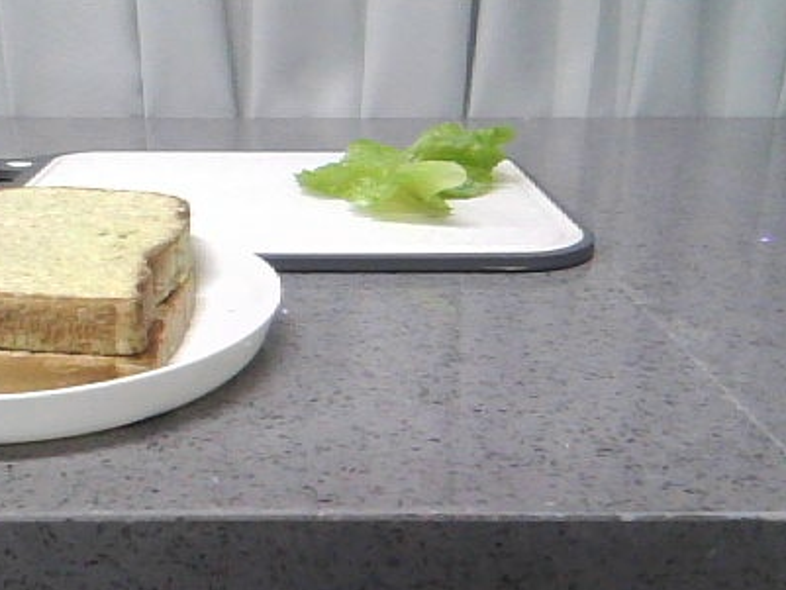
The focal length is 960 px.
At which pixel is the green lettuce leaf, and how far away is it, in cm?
(449, 161), 55.1 cm
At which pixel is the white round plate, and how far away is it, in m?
(236, 300), 0.398 m
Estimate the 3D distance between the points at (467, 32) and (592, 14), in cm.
11.1
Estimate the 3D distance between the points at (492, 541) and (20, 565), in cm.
12.8
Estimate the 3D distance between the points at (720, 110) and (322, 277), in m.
0.596
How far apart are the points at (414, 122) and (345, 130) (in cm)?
6.1
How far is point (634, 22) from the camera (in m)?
0.837
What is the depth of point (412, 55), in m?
0.820
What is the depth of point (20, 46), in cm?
81.8
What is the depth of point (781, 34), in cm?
83.9
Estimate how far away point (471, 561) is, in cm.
26.3
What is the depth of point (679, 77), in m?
0.830
